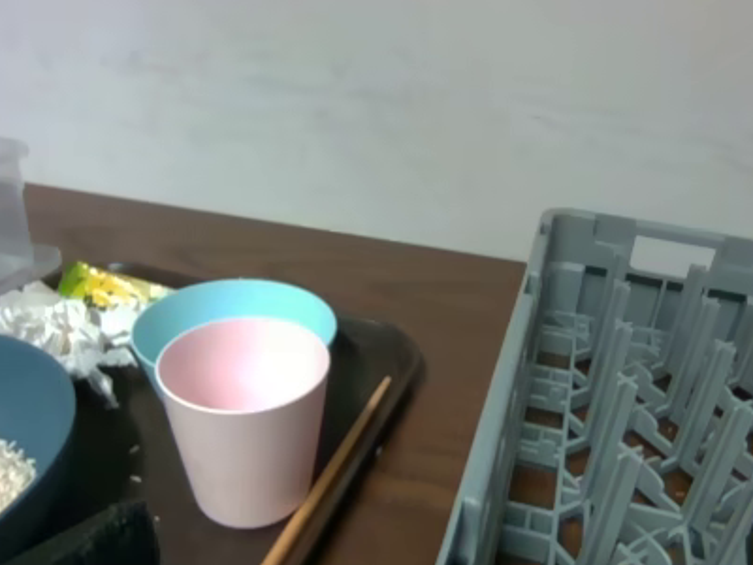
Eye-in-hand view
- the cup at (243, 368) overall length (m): 0.099
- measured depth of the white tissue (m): 0.371
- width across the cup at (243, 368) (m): 0.062
